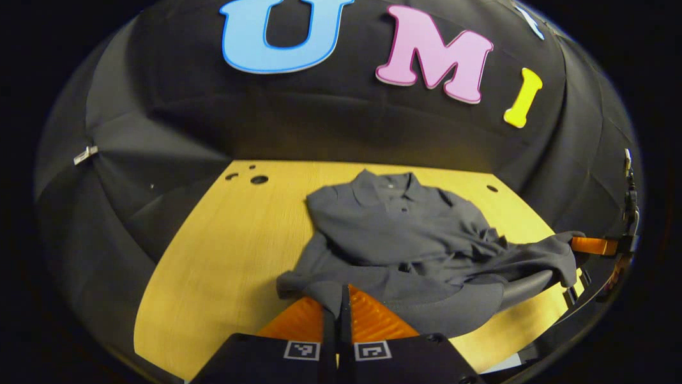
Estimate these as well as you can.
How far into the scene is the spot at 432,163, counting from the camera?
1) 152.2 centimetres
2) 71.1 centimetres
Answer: 2
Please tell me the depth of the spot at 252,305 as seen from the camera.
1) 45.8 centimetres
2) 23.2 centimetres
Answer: 2
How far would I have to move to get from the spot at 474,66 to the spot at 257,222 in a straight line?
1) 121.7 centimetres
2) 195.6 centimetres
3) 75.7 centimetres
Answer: 3
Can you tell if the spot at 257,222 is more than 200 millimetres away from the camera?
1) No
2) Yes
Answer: 2
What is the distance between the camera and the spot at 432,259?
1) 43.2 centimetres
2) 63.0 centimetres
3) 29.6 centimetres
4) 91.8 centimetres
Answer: 3
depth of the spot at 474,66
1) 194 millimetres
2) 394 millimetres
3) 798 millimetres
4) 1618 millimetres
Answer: 2
